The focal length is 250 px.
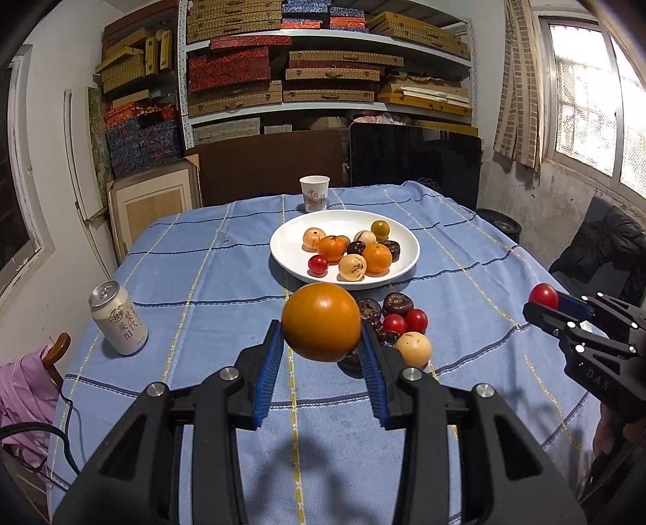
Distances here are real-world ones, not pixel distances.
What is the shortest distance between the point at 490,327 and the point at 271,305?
313 mm

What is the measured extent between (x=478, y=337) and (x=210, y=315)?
1.211 ft

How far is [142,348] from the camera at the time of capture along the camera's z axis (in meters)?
0.266

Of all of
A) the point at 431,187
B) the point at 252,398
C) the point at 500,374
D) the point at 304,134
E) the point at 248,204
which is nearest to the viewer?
the point at 252,398

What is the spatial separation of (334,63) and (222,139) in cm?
79.5

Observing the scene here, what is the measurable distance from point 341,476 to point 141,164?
5.654 feet

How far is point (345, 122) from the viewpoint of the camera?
1331 millimetres

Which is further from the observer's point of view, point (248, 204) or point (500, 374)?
point (248, 204)

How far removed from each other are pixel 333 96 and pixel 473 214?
3.533 ft

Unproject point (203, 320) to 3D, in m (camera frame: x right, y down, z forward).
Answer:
(-0.162, 0.077, 0.316)

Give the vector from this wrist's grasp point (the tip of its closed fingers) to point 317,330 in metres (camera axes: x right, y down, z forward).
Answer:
(0.000, -0.008, -0.031)

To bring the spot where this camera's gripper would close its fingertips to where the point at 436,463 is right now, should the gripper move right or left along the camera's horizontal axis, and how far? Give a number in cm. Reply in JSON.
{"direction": "right", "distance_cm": 2.8}

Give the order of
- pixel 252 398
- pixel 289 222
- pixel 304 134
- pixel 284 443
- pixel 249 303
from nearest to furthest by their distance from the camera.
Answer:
pixel 252 398
pixel 284 443
pixel 249 303
pixel 289 222
pixel 304 134

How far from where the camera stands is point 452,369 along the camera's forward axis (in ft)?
0.783

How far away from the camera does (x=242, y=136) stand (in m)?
1.226

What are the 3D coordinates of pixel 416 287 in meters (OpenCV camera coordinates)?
(0.150, 0.033, 0.363)

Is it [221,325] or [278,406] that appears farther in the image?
[221,325]

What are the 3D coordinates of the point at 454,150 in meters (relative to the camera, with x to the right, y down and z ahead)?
(0.894, -0.762, 1.338)

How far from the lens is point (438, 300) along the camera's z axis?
0.336 metres

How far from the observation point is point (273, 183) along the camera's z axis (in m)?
1.325

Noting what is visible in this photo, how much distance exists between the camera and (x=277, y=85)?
1.072m

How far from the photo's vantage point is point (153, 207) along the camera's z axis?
3.830 ft

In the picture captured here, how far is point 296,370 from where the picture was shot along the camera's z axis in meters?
0.254

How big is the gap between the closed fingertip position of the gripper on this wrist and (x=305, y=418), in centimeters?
13.6

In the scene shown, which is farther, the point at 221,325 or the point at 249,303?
the point at 249,303

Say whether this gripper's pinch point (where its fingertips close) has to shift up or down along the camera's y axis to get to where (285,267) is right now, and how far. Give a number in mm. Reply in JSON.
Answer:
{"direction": "up", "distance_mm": 33}

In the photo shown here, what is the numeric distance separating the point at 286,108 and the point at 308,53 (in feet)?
1.285
